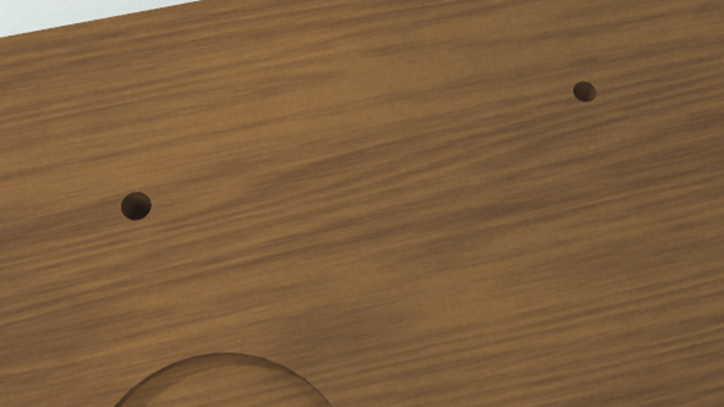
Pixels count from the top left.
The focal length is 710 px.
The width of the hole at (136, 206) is 6 mm.
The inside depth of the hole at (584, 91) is 5 mm.
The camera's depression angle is 71°.
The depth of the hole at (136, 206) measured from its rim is 11 mm.
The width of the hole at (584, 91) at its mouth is 5 mm.
